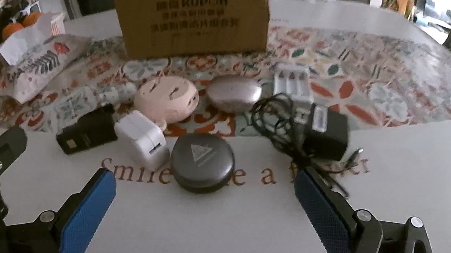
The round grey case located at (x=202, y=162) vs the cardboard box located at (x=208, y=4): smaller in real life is the round grey case.
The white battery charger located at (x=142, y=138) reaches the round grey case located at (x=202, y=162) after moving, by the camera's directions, 5 centimeters right, 2 centimeters down and 0 centimeters back.
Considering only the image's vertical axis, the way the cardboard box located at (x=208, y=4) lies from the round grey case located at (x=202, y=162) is up.
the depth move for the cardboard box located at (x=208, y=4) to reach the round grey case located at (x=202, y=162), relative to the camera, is closer
